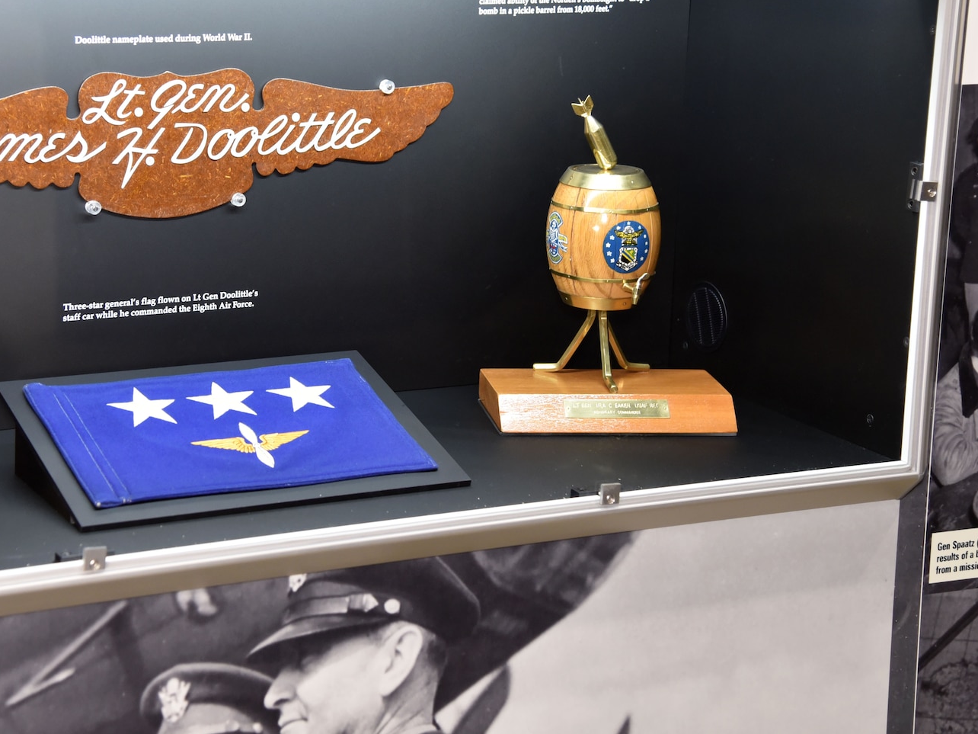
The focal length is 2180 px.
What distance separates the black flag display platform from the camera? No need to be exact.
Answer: Roughly 7 feet.
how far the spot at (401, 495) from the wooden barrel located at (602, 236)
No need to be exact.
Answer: 1 foot or so.
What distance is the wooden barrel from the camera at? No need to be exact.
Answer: Around 7 feet.
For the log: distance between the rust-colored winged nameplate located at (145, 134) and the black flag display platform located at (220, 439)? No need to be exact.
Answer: The distance is about 1 foot.
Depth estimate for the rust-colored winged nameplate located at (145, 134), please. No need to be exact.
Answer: About 7 feet from the camera.
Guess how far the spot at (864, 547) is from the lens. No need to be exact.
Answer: Estimated at 7 feet.
